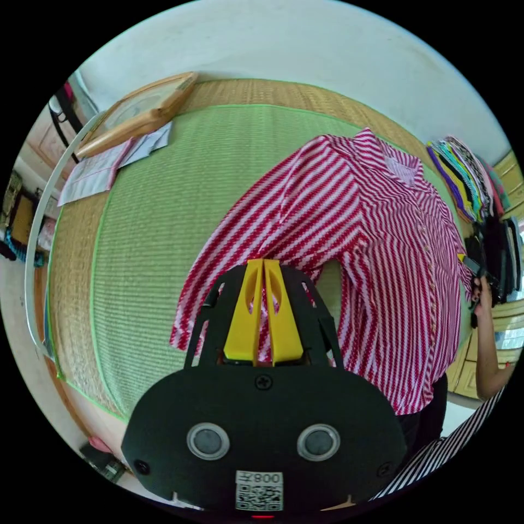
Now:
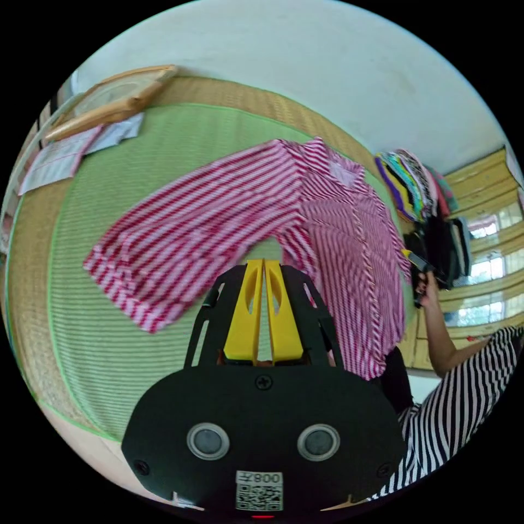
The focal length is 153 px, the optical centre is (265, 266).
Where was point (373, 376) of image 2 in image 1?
[417, 405]
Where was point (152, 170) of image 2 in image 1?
[189, 180]
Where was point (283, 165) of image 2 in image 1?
[334, 165]
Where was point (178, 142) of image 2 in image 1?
[215, 147]
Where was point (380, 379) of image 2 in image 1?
[421, 411]
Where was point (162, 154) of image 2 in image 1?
[198, 162]
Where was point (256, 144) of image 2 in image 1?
[302, 141]
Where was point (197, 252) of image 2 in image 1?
hidden
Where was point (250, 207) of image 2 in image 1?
[303, 216]
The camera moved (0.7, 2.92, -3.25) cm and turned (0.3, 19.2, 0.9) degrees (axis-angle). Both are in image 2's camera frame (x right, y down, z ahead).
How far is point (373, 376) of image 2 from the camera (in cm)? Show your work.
In image 1: (417, 405)
Lens distortion: too large to triangulate
Depth by eye ≈ 28.7 cm
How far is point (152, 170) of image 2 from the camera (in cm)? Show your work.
In image 1: (189, 180)
Lens distortion: too large to triangulate
Depth by eye ≈ 18.9 cm
